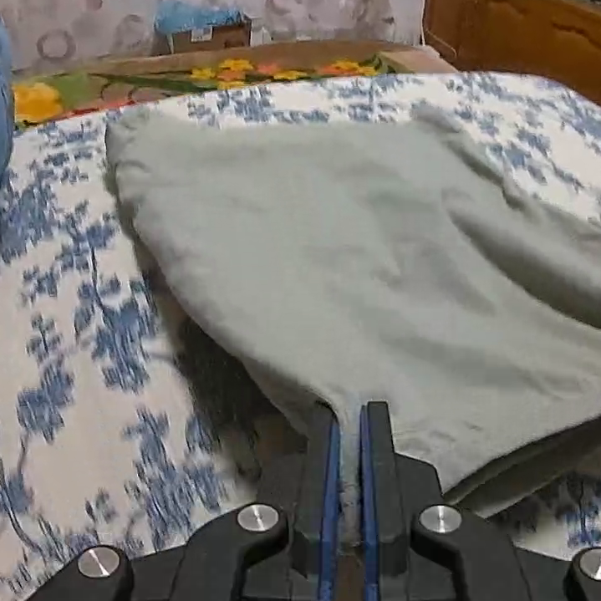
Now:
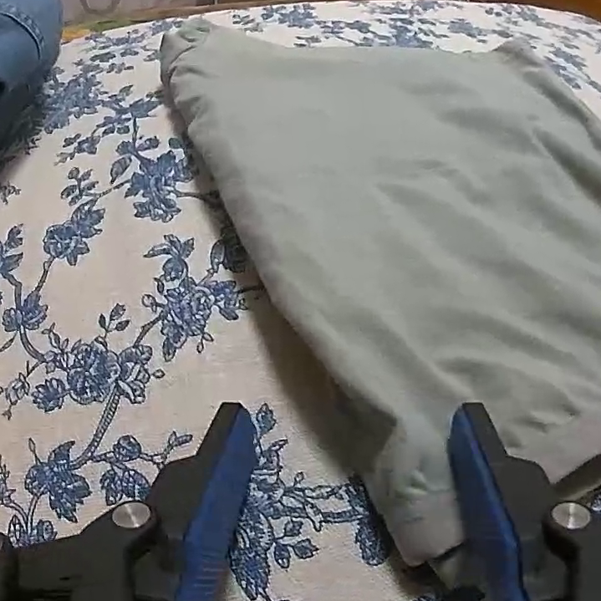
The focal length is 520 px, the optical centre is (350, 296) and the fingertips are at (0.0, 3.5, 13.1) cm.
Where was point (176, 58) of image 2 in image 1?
[120, 151]
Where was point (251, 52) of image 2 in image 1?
[186, 139]
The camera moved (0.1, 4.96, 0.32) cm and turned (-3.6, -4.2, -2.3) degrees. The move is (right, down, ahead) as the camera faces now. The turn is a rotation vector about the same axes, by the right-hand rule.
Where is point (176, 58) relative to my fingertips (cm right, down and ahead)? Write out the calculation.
Match in image 1: (120, 151)
Lens distortion: too large to triangulate
Depth by eye ≈ 26.6 cm
Right of the camera ≈ -10.0 cm
Down from the camera ≈ -13.7 cm
From the fingertips = (right, down, depth) - fingertips = (-10.0, -13.7, 26.6) - (0.0, 3.5, 13.1) = (-10.0, -17.2, 13.5) cm
If I closed now, would that point be between the fingertips? no
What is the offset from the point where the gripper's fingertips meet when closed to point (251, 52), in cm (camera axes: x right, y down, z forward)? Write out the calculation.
Match in image 1: (186, 139)
Lens distortion: too large to triangulate
Depth by eye ≈ 27.8 cm
Right of the camera ≈ -5.8 cm
Down from the camera ≈ -14.4 cm
From the fingertips = (right, down, depth) - fingertips = (-5.8, -14.4, 27.8) - (0.0, 3.5, 13.1) = (-5.8, -17.9, 14.7) cm
If I closed now, would that point be between the fingertips? no
